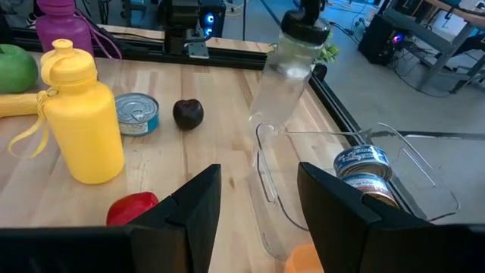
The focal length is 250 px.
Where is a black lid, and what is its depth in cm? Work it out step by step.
Location: (312, 32)
Edge pixels: (283, 18), (326, 38)
Size in pixels = sqrt((326 - 283)**2 + (38 - 18)**2) = 47 px
Physical size ~ 6.5 cm
Distance = focal length * physical size / size in pixels = 250 * 6.5 / 47 = 34.6 cm
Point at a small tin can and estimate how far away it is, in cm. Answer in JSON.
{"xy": [137, 106], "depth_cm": 43.4}
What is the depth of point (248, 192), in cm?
39.0
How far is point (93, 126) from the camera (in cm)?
28.2
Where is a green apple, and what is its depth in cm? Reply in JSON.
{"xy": [19, 71], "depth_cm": 42.1}
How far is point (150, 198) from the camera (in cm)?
29.0
